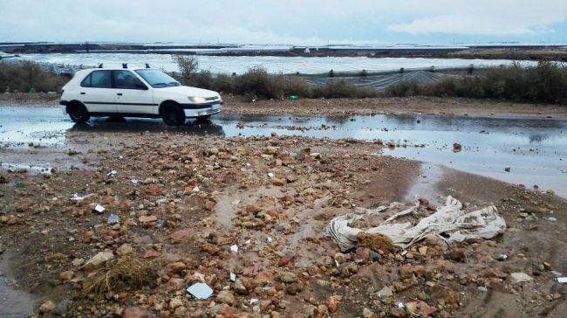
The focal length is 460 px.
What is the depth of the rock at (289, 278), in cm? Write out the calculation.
Edge pixels: (279, 277), (297, 277)
True span ≈ 16.6 cm
Span in the image = 297 - 279 = 18 px
Depth = focal length * true span / span in the image = 460 * 16.6 / 18 = 424.2 cm
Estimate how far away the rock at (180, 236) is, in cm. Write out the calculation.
Edge pixels: (168, 238), (195, 232)
True span ≈ 30.2 cm
Span in the image = sqrt((195 - 168)^2 + (238 - 232)^2) = 28 px
Depth = focal length * true span / span in the image = 460 * 30.2 / 28 = 496.1 cm
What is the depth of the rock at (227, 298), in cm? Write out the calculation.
Edge pixels: (215, 298), (235, 298)
True span ≈ 17.4 cm
Span in the image = 235 - 215 = 20 px
Depth = focal length * true span / span in the image = 460 * 17.4 / 20 = 400.2 cm
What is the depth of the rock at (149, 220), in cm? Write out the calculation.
Edge pixels: (138, 220), (157, 219)
True span ≈ 23.1 cm
Span in the image = sqrt((157 - 138)^2 + (220 - 219)^2) = 19 px
Depth = focal length * true span / span in the image = 460 * 23.1 / 19 = 559.3 cm
